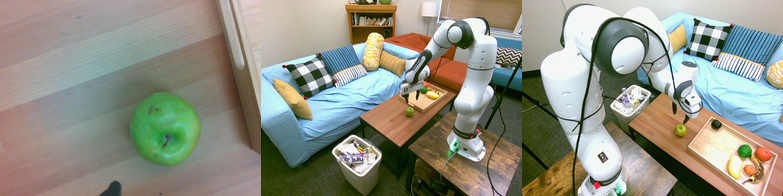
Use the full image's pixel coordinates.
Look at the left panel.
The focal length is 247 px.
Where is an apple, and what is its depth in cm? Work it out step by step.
Location: (165, 127)
Opposite edges: (149, 161), (180, 97)
Size in the image = √((180 − 149)² + (161 − 97)²) = 71 px
Actual size ≈ 6.6 cm
Depth = focal length × actual size ÷ size in the image = 247 × 6.6 ÷ 71 = 23.0 cm
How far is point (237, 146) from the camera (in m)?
0.28
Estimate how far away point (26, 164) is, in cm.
26.8
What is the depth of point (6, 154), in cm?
26.7
